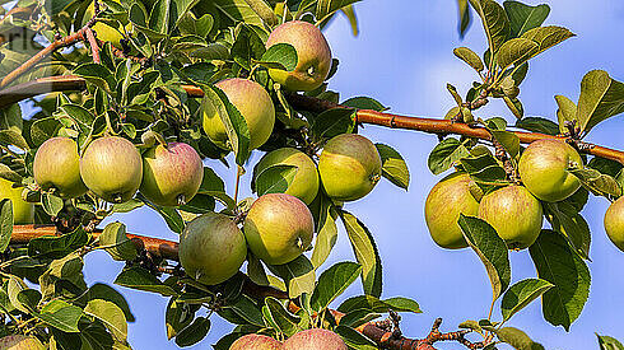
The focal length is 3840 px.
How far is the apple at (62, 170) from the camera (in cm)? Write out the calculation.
Opposite edges: (61, 136), (61, 196)
Actual size ≈ 5.4 cm
Size in pixels = 196 − 136 = 60 px
Depth = focal length × actual size ÷ size in pixels = 3840 × 5.4 ÷ 60 = 345.6 cm
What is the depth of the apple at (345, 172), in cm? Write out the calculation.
Opposite edges: (349, 134), (349, 202)
Actual size ≈ 6.3 cm
Size in pixels = 202 − 134 = 68 px
Depth = focal length × actual size ÷ size in pixels = 3840 × 6.3 ÷ 68 = 355.8 cm
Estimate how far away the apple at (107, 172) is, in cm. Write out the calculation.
Opposite edges: (111, 135), (111, 202)
Actual size ≈ 5.9 cm
Size in pixels = 202 − 135 = 67 px
Depth = focal length × actual size ÷ size in pixels = 3840 × 5.9 ÷ 67 = 338.1 cm
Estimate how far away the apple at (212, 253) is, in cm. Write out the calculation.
Opposite edges: (212, 212), (212, 285)
Actual size ≈ 6.6 cm
Size in pixels = 285 − 212 = 73 px
Depth = focal length × actual size ÷ size in pixels = 3840 × 6.6 ÷ 73 = 347.2 cm
